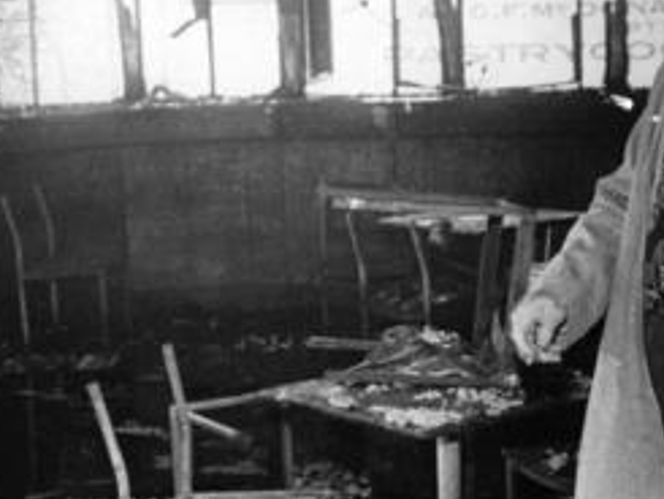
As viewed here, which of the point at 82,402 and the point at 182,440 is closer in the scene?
the point at 182,440

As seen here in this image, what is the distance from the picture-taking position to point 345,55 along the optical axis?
15592mm

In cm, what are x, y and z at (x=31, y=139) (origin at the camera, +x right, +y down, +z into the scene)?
(-228, -84, 1204)

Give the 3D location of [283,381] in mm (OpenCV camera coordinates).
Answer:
(-308, 844, 9883)

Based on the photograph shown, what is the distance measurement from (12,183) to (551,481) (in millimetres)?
8074

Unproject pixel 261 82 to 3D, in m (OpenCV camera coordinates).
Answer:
(-0.72, -1.73, 16.11)

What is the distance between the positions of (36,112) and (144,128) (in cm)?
98

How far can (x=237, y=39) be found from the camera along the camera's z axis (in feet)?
53.2

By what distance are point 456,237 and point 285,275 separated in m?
2.51

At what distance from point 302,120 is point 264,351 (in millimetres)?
2494

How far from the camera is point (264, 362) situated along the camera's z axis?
1055cm

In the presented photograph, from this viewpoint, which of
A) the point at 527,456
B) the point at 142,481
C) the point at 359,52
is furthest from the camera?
the point at 359,52

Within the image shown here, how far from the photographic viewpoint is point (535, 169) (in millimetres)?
12660

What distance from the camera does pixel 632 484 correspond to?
10.0 feet

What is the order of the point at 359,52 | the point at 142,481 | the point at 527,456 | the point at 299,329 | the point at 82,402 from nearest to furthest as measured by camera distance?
the point at 527,456
the point at 142,481
the point at 82,402
the point at 299,329
the point at 359,52

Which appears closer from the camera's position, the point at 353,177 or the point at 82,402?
the point at 82,402

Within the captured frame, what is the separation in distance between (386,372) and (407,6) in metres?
10.4

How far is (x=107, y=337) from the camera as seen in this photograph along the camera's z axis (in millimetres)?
11279

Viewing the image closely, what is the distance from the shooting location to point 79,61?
54.5 ft

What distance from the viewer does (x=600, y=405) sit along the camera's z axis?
10.3ft

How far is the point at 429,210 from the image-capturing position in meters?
9.25

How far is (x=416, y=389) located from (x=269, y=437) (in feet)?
11.2

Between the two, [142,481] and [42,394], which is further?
[42,394]
